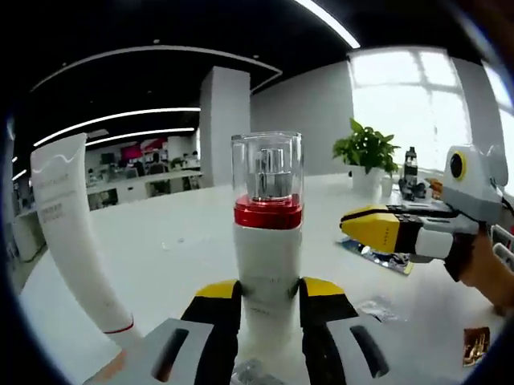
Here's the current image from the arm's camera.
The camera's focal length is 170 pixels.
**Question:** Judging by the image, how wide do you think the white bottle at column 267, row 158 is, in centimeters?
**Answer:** Approximately 3.8 cm.

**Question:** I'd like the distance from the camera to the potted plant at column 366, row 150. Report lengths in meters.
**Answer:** 0.715 m, roughly.

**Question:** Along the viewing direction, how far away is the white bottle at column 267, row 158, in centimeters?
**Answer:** Its depth is about 8.1 cm.

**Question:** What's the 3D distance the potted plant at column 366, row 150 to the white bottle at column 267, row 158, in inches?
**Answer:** Estimated: 33.3 in.

